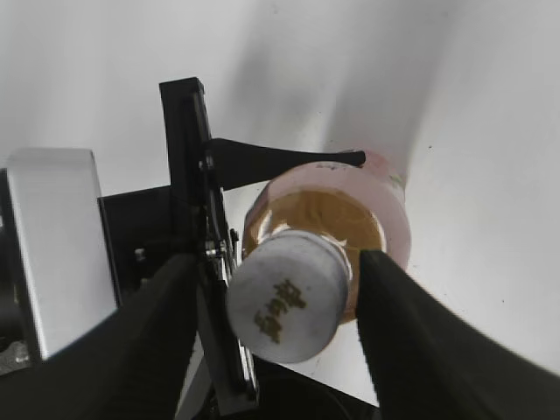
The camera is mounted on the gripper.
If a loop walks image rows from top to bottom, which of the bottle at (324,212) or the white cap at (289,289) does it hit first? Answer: The bottle.
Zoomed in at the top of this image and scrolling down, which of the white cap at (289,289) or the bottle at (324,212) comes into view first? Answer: The bottle.
